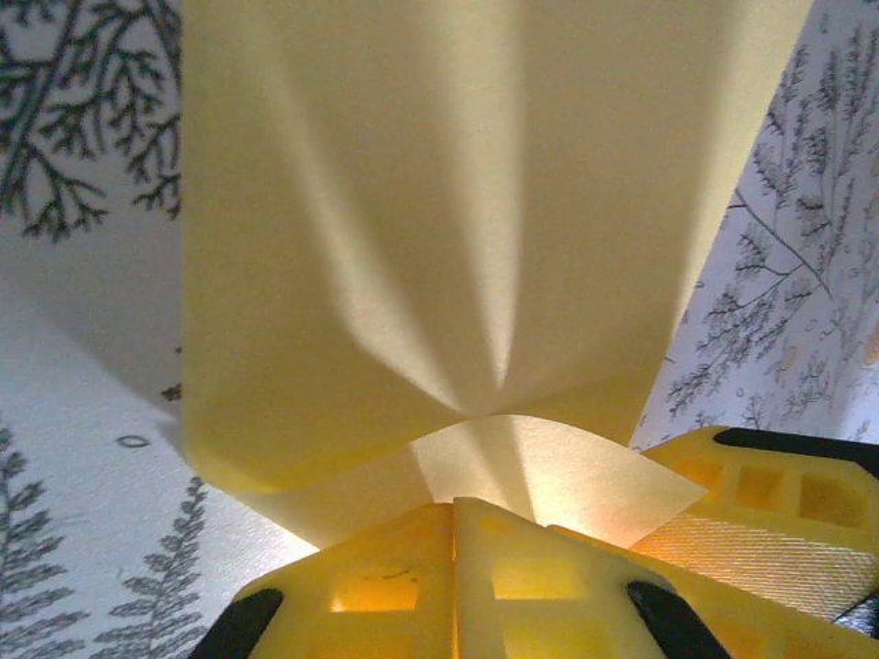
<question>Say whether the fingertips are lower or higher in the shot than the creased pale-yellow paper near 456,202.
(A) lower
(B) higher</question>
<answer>(A)</answer>
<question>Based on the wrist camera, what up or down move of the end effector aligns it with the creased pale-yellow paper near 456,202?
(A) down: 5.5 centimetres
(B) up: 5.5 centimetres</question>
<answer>(B)</answer>
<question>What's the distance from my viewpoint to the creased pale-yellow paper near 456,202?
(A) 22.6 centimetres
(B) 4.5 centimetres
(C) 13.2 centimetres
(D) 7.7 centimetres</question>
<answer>(D)</answer>
